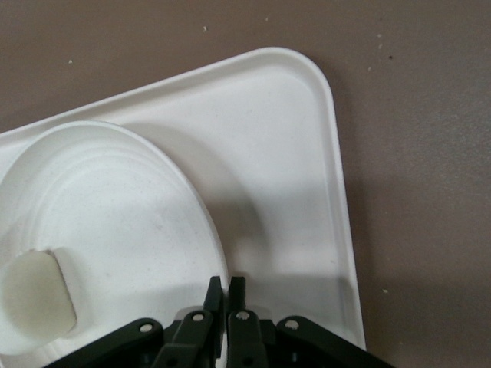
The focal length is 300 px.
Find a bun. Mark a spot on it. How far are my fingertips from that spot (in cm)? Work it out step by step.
Where the fingertips would meet: pixel (227, 293), depth ≈ 16.4 cm
Bun: pixel (34, 294), depth ≈ 19.3 cm
Ahead = object depth − fingertip depth = 19.3 − 16.4 = 2.9 cm
Right of the fingertips ≈ -12.9 cm
Down from the fingertips ≈ 1.2 cm
Total distance = √(ahead² + right² + down²) = √(2.9² + (-12.9)² + 1.2²) = 13.3 cm
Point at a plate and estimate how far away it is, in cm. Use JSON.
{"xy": [116, 215], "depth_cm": 19.2}
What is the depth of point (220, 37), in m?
0.172
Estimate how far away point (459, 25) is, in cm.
12.8
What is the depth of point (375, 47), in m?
0.141
